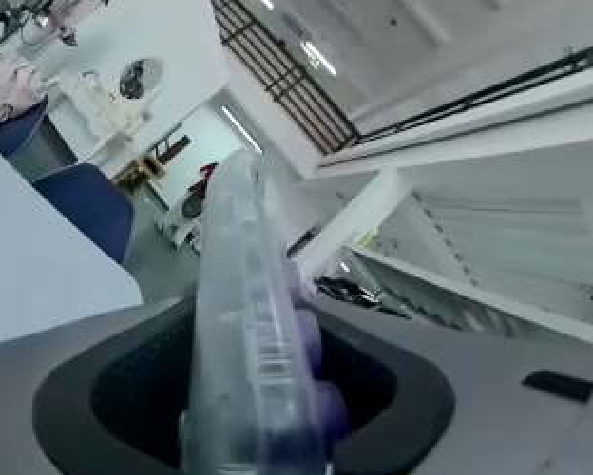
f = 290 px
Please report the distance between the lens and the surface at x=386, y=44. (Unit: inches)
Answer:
214.1in
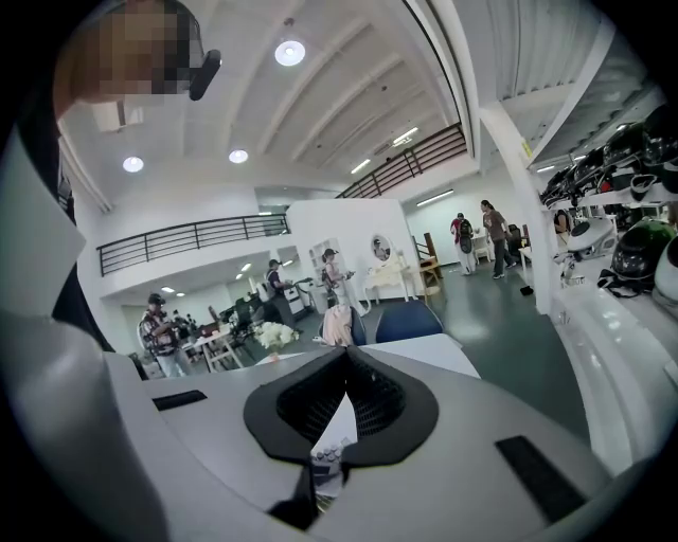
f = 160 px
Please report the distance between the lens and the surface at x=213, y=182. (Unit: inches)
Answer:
152.4in
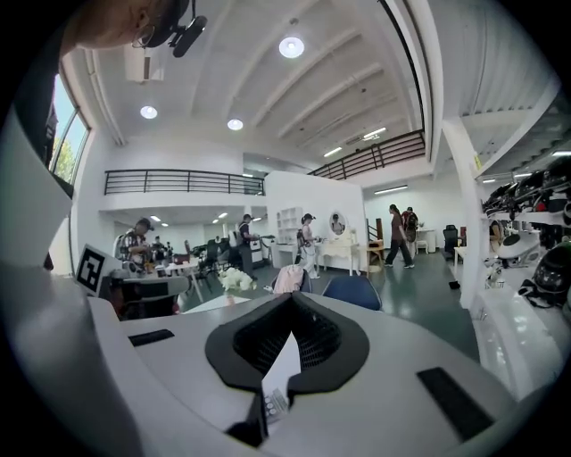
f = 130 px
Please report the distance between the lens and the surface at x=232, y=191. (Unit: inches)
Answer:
187.6in
